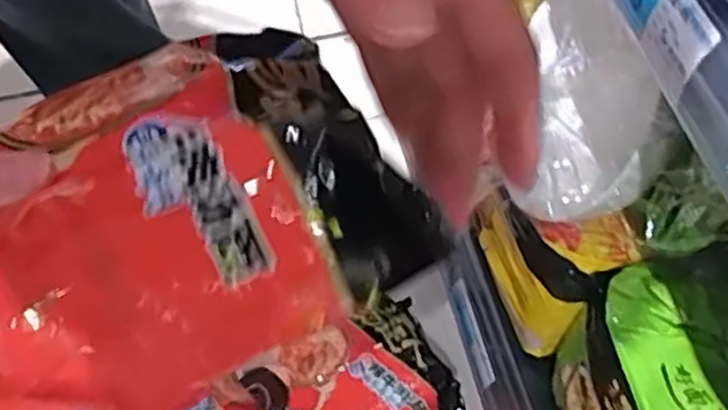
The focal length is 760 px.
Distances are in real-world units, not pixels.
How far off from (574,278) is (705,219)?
98mm

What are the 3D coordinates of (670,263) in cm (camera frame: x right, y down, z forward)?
(18.7, 3.6, 46.9)

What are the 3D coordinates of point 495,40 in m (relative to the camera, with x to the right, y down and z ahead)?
(0.037, -0.046, 0.217)

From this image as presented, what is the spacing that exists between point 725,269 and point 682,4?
0.643ft

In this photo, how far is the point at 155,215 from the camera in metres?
0.177

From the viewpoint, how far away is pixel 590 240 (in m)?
0.480

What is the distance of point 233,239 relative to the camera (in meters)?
0.173

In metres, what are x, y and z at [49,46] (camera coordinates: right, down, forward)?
(-0.258, -0.129, 0.622)

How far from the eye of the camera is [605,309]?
1.519 ft

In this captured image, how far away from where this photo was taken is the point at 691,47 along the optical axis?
1.037ft

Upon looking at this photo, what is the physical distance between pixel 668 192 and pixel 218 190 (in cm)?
31.0

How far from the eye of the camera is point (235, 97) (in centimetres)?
23.0

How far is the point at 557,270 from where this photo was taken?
19.61 inches

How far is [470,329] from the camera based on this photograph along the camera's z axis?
2.078 feet

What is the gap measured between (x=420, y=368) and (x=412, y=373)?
0.049 feet

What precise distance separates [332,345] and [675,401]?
0.283 meters

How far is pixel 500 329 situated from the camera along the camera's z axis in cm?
60.3

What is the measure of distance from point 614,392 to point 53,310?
359mm
